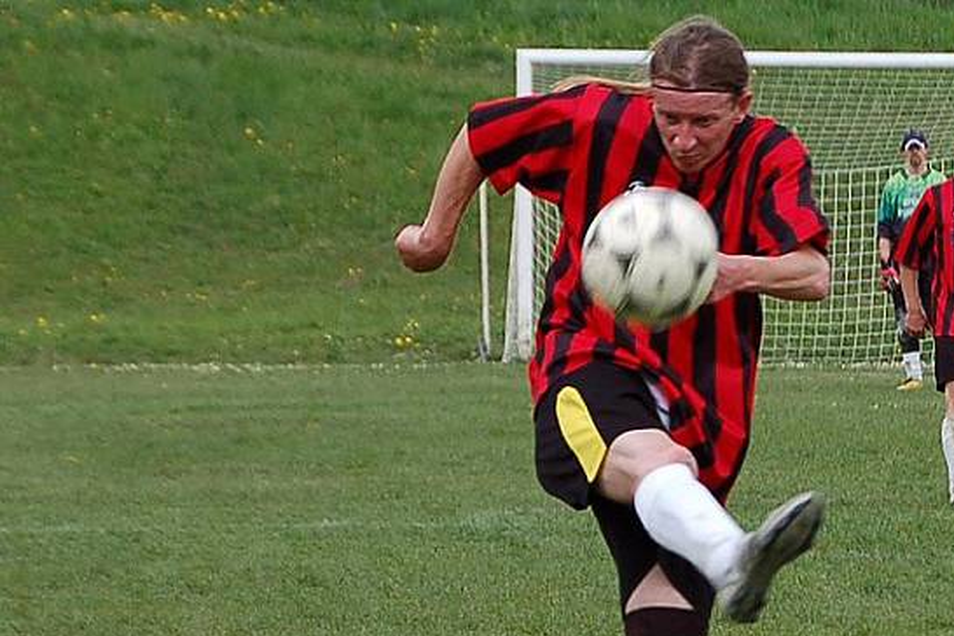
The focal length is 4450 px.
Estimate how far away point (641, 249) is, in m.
7.719
